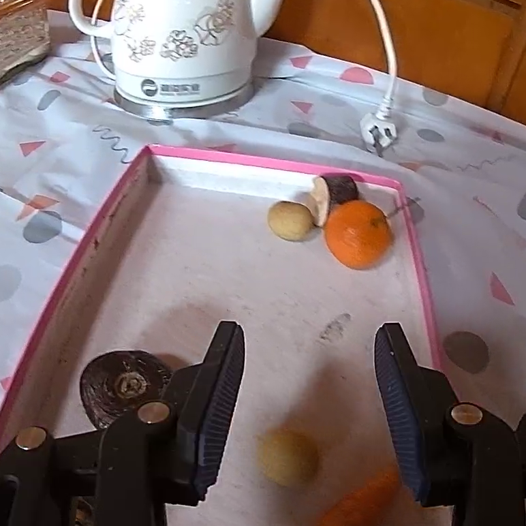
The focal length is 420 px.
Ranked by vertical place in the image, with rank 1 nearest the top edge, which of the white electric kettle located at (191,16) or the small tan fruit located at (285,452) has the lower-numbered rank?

The white electric kettle.

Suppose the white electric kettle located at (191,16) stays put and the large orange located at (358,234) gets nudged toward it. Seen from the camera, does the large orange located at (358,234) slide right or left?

Left.

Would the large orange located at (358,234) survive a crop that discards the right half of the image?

No.

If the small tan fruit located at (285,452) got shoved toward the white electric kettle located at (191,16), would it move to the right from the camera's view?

No.

